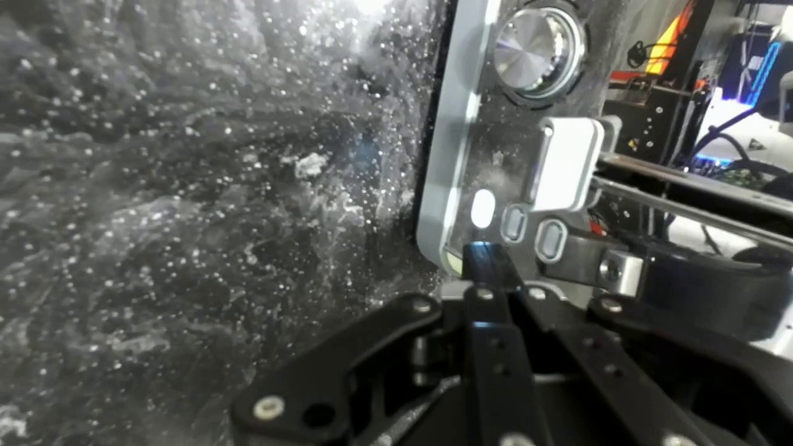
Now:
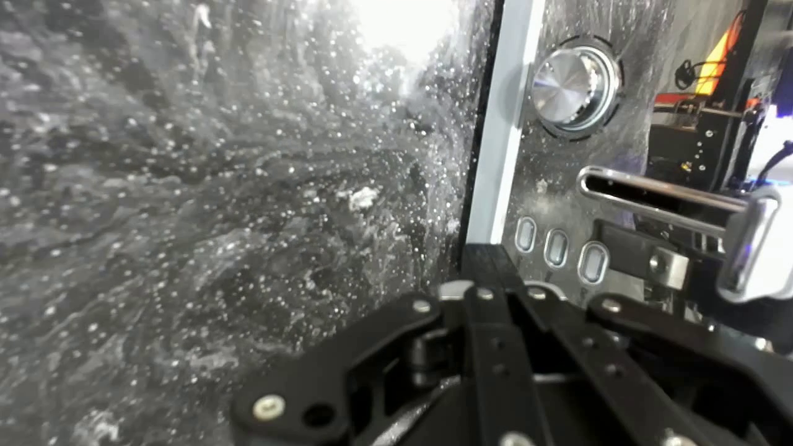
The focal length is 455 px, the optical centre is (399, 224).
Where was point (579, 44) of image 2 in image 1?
[544, 5]
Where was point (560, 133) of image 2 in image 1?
[521, 101]
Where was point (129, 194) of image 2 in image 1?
[26, 152]
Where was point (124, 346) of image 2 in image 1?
[28, 331]
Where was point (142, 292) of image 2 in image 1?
[48, 268]
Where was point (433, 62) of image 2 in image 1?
[389, 17]
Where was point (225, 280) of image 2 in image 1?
[151, 255]
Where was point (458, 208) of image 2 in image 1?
[413, 178]
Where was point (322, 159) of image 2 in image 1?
[264, 119]
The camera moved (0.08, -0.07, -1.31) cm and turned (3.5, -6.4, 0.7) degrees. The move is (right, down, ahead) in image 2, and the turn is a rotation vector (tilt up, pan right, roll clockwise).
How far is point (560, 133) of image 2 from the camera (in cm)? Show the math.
In image 1: (521, 101)
Lens distortion: small
With the camera's turn undone = (521, 101) rotated by (-3.5, 6.4, -0.7) degrees = (574, 125)
Parallax in x = 574 - 560 = 14 px
Pixels from centre = 574 - 399 = 175 px
Depth = (focal length · move right - pixels from centre · move ahead) / parallax = (455 · 0.08 - 175 · (-1.31)) / 14 = (36.4 - (-229.25)) / 14 = 265.65 / 14 = 19.0 cm
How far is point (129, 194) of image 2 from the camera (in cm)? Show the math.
In image 1: (26, 152)
Lens distortion: small
With the camera's turn undone = (26, 152) rotated by (-3.5, 6.4, -0.7) degrees = (106, 189)
Parallax in x = 106 - 129 = -23 px
Pixels from centre = 106 - 399 = -293 px
Depth = (focal length · move right - pixels from centre · move ahead) / parallax = (455 · 0.08 - (-293) · (-1.31)) / (-23) = (36.4 - 383.83) / (-23) = -347.43 / (-23) = 15.1 cm
